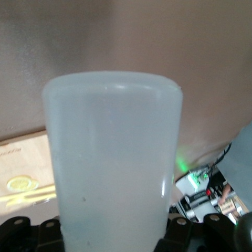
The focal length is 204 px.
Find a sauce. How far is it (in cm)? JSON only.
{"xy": [113, 163], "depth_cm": 11.1}
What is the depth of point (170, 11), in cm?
36.0
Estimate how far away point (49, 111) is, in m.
0.12
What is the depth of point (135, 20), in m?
0.35
